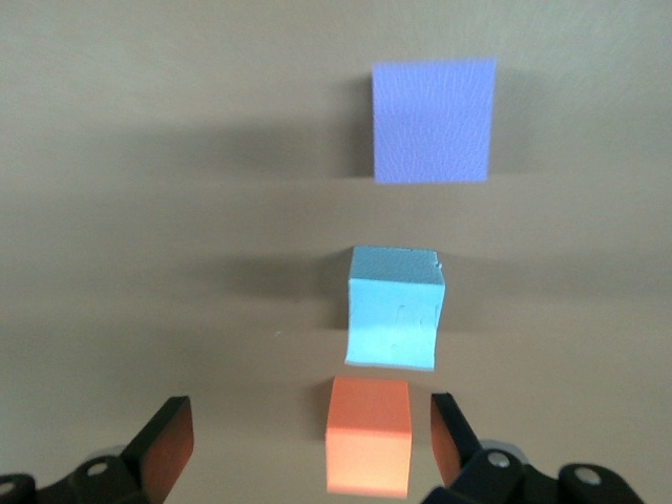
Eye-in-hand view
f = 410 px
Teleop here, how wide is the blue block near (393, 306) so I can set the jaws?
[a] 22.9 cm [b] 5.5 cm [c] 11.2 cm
b

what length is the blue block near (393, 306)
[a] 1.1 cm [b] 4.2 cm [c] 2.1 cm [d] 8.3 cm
d

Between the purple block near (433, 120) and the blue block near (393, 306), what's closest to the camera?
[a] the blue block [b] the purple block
b

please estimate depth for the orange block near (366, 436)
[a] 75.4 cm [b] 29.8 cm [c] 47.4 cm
b

